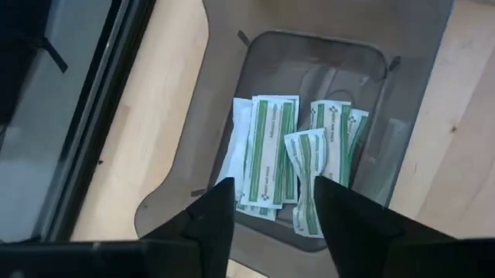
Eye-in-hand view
Query: What is the camera-frame offset (left/right, up/down, forward/back) of the green-striped packet at (272, 112) relative to the white packet at (305, 142)? [centimetres]
Result: left by 2.5 cm, up by 2.5 cm, forward by 1.0 cm
Query: If the light grey bin at (330, 49) were moved to the right, would it end up farther from the gripper? Return a boolean.
Result: true
Query: In the image, to move the light grey bin at (330, 49) to the green-striped packet at (272, 112), is the direction down or up?
Result: down
